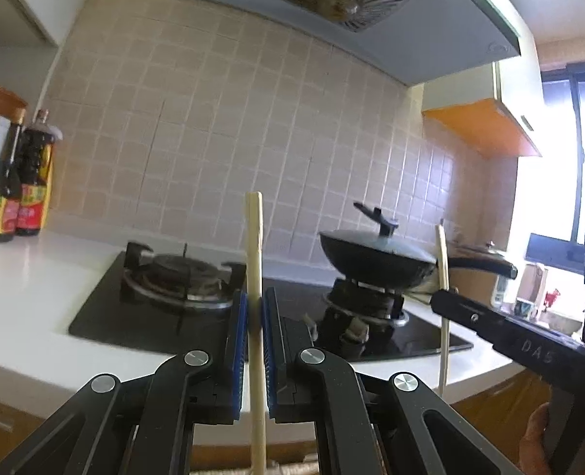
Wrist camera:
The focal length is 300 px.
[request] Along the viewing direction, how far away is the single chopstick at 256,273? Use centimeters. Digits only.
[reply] 12.4
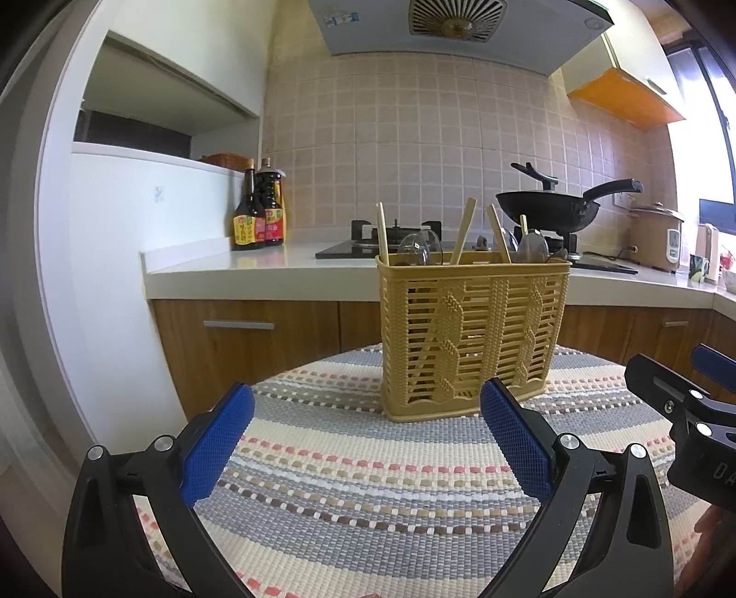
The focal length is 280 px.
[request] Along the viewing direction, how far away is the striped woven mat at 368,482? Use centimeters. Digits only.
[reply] 18.4
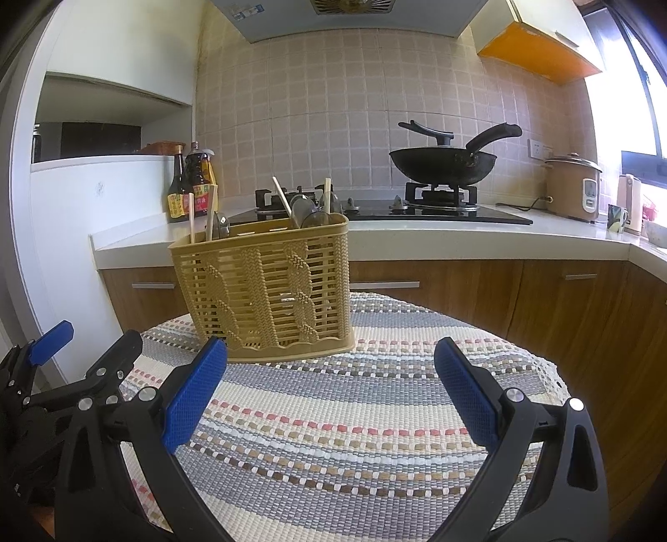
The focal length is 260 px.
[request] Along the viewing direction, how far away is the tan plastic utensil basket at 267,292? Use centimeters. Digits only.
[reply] 24.5
